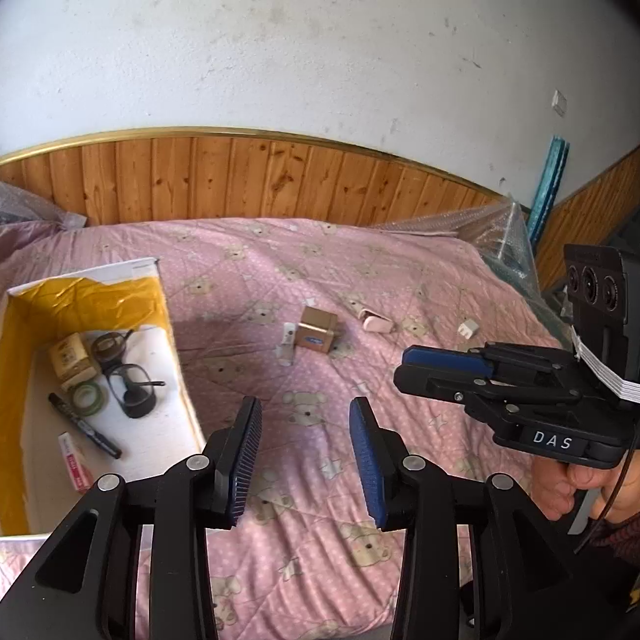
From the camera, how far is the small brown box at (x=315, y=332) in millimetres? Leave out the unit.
424

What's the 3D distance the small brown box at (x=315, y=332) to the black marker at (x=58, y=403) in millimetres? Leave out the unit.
362

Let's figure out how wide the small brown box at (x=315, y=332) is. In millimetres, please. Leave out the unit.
53

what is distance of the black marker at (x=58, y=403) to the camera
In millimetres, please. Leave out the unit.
277

